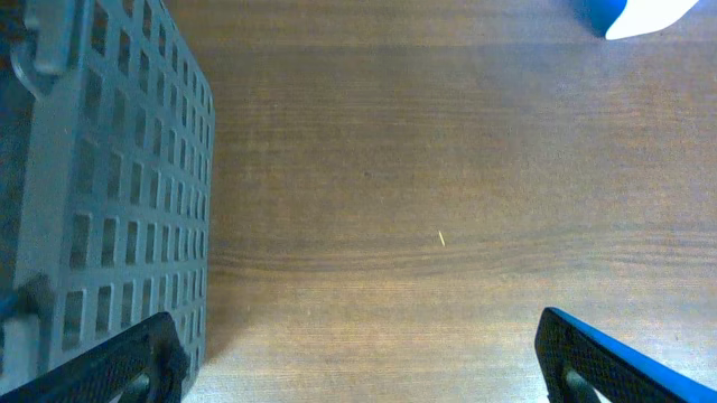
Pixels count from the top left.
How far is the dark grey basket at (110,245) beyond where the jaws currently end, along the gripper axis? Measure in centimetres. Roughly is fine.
10 centimetres
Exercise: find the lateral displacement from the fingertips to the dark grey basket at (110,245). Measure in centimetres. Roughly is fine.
left by 14 centimetres
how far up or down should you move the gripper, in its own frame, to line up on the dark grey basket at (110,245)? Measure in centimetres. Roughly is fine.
down by 4 centimetres
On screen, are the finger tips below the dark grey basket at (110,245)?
yes
